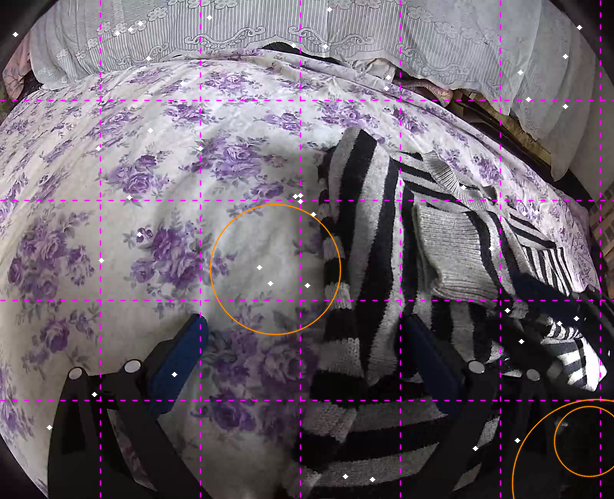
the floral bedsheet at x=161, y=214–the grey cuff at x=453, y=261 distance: 18 centimetres.
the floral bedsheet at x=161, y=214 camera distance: 12 centimetres.
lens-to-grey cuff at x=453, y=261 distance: 12 centimetres.
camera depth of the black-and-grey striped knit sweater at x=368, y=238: 12 centimetres.
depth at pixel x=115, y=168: 12 centimetres.
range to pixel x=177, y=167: 15 centimetres.
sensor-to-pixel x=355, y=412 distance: 8 centimetres.
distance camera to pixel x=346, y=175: 14 centimetres.
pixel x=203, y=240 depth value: 12 centimetres.
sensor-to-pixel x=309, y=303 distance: 11 centimetres.
